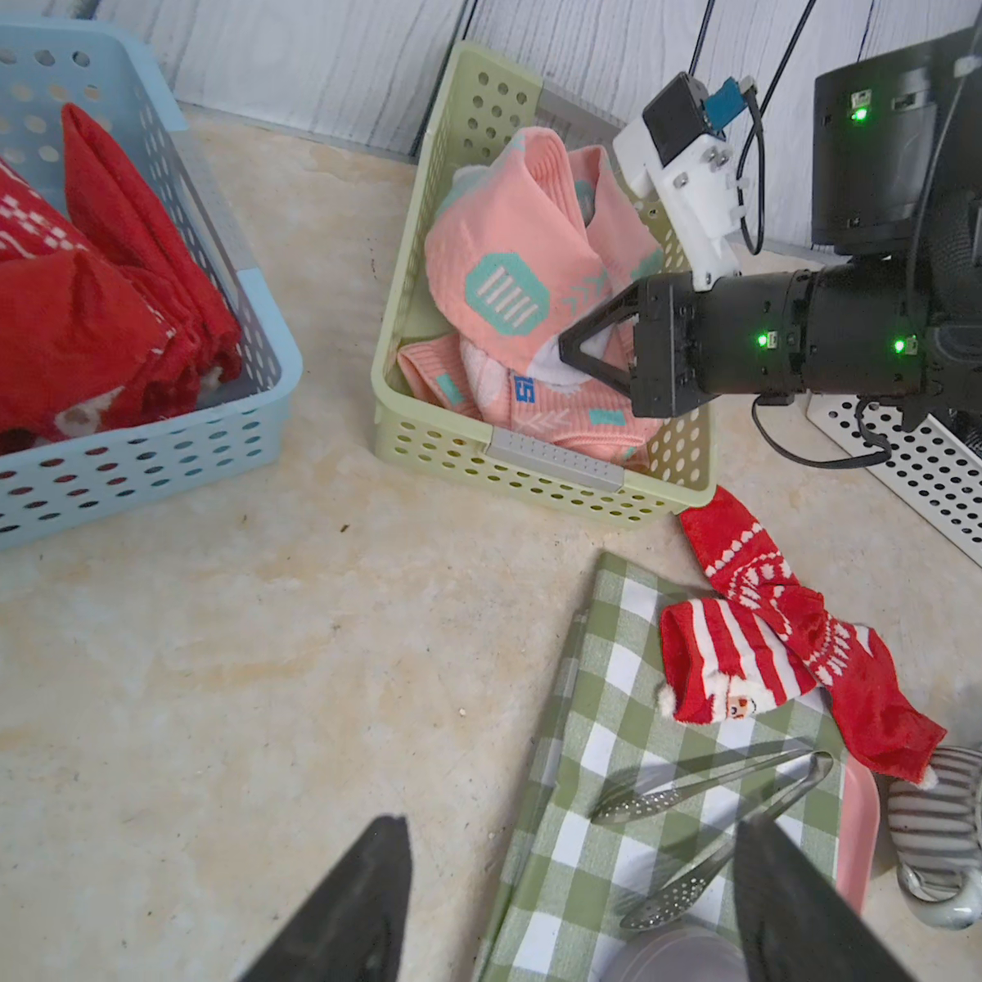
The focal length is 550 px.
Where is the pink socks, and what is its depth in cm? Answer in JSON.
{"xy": [516, 213], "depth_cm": 29.7}
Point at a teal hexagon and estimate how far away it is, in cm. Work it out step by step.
Location: (505, 292)
Endpoints: (484, 318), (532, 270)
Span in the image = sqrt((532 - 484)**2 + (318 - 270)**2) = 68 px
Actual span ~ 3.7 cm
Depth = focal length * actual span / span in the image = 550 * 3.7 / 68 = 29.9 cm
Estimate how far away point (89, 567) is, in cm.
26.7
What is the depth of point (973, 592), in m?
0.549
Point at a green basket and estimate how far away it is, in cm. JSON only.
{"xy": [434, 445], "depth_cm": 30.7}
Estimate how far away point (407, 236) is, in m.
0.305
